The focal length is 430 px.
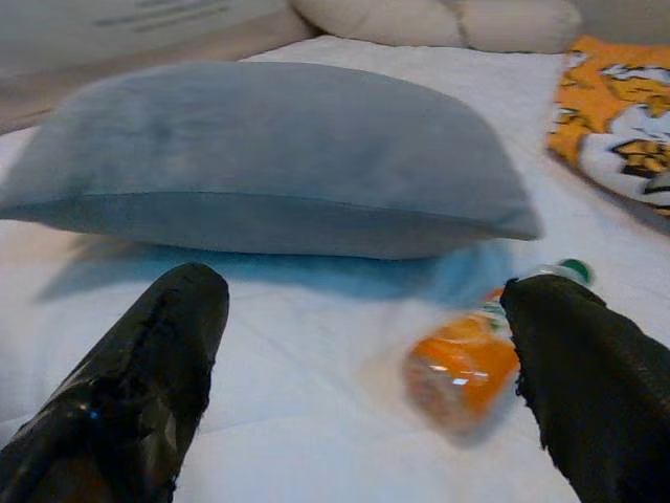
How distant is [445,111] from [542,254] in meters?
0.165

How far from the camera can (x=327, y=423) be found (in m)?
0.272

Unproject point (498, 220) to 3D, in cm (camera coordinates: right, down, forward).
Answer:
(10.5, -1.6, 27.5)

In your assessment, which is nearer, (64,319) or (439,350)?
(439,350)

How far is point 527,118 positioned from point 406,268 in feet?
1.362

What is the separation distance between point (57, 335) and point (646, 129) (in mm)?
726

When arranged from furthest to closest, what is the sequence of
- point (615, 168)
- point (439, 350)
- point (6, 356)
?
point (615, 168) → point (6, 356) → point (439, 350)

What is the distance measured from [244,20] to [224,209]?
0.862m

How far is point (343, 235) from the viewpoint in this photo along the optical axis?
315mm

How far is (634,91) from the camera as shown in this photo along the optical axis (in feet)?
2.322

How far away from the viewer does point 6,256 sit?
415 millimetres

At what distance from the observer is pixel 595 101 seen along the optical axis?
2.224 feet

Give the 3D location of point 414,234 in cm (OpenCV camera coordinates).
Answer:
(5.5, -0.8, 30.0)

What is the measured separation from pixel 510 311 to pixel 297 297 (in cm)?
26.7

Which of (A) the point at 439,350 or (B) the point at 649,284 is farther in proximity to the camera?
(B) the point at 649,284

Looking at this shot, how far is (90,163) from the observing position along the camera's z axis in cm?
31.1

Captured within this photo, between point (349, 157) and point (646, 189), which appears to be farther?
point (646, 189)

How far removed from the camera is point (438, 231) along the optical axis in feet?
0.954

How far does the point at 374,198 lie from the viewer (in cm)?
28.6

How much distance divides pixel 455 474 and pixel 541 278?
19.7 cm

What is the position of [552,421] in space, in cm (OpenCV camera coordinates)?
(4.1, 3.4, 8.1)

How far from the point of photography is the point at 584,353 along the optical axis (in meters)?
0.072

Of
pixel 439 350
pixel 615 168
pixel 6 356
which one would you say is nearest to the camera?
pixel 439 350
